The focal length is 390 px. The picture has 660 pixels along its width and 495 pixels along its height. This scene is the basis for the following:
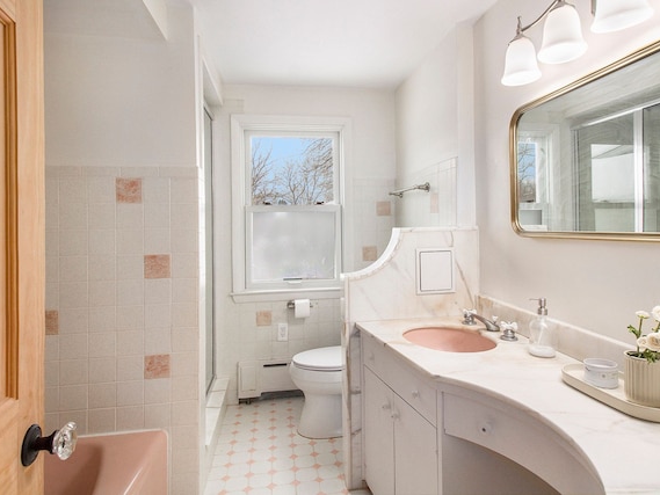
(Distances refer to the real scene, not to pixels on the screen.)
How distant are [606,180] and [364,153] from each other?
1964 mm

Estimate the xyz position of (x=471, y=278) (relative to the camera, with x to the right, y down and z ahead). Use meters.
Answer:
(0.70, 0.15, 1.92)

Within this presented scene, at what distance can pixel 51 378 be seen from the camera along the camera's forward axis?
1.73 meters

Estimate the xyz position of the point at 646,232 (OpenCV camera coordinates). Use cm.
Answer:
(85, -4, 102)

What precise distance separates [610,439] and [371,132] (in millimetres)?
2533

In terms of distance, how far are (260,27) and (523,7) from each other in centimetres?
124

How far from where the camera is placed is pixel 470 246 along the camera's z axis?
1.91 metres

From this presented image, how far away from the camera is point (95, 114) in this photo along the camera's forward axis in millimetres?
1728

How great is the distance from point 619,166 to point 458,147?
2.92ft

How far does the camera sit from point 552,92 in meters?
1.38

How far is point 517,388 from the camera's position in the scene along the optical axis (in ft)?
3.33

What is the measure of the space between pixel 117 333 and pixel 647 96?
207 centimetres

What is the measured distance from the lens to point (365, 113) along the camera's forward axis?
2944mm

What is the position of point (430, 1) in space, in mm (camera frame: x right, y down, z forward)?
(454, -1104, 1749)

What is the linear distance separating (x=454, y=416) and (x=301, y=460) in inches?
50.3

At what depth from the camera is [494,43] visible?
174cm

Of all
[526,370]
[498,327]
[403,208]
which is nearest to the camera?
[526,370]

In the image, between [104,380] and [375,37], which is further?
[375,37]

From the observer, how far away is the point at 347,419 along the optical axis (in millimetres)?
1875

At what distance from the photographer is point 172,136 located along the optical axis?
1770 millimetres

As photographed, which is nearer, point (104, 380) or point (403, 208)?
point (104, 380)

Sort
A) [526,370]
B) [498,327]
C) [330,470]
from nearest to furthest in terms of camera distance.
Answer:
1. [526,370]
2. [498,327]
3. [330,470]

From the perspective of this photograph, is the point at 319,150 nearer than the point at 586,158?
No
